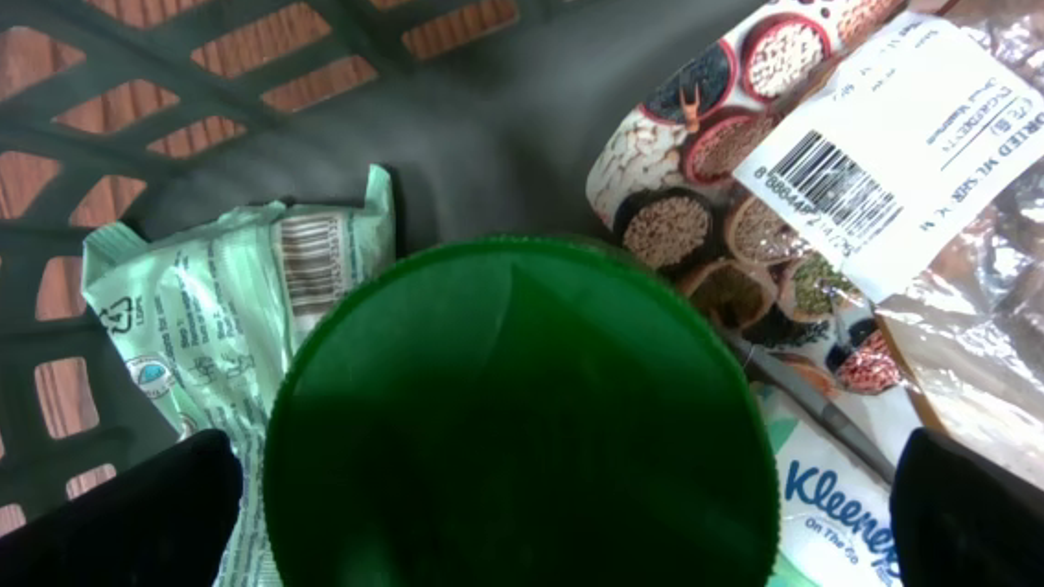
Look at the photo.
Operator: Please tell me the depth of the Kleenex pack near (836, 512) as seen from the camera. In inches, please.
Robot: Approx. 5 inches.
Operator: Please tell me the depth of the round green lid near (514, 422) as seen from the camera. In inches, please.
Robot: Approx. 3 inches.
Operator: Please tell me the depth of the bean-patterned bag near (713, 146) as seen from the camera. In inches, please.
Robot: Approx. 5 inches.
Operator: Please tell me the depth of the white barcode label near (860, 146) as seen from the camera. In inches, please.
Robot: Approx. 5 inches.
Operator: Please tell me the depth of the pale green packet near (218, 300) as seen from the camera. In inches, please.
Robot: Approx. 6 inches.
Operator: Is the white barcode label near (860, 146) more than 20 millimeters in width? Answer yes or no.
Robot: Yes.
